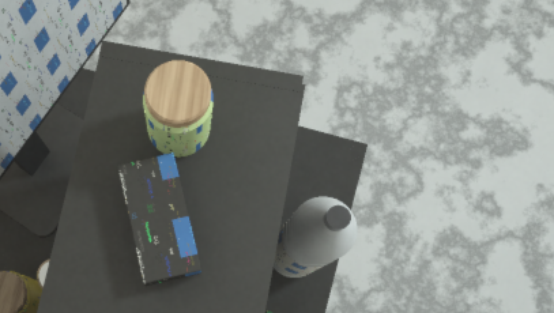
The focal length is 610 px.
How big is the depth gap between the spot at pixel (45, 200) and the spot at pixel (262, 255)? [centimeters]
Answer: The gap is 41.8 centimeters.
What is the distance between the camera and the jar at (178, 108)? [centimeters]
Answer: I'd say 52.0 centimeters.
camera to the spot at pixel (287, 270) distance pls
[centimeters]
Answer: Somewhere near 98.3 centimeters.
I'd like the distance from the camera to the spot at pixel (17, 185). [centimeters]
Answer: Its depth is about 101.1 centimeters.
